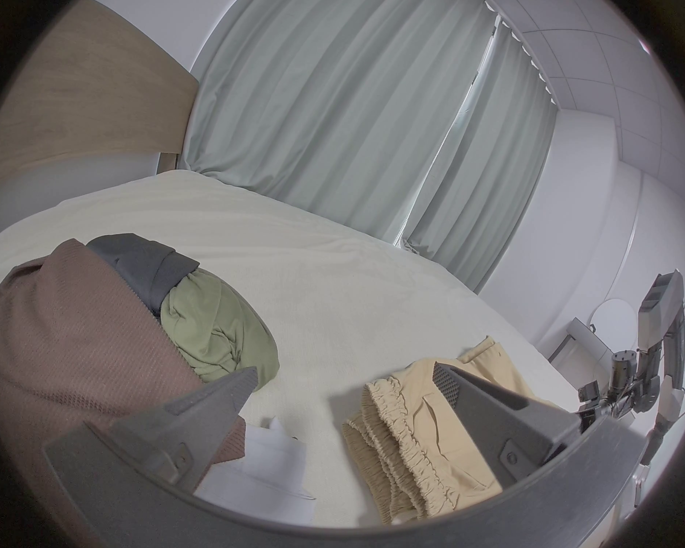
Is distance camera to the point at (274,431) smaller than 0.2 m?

Yep

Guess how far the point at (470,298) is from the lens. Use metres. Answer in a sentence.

Along the camera's viewing axis, the point at (470,298) is 0.921 m out.

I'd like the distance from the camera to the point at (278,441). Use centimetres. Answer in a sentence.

The depth of the point at (278,441) is 10.3 cm.

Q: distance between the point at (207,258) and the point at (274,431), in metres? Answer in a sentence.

Taking depth into account, the point at (207,258) and the point at (274,431) are 0.267 m apart.

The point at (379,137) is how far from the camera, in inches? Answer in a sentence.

In this image, the depth of the point at (379,137) is roughly 36.6 in.

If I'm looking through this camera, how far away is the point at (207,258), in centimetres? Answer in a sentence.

The point at (207,258) sits 26.3 cm from the camera.

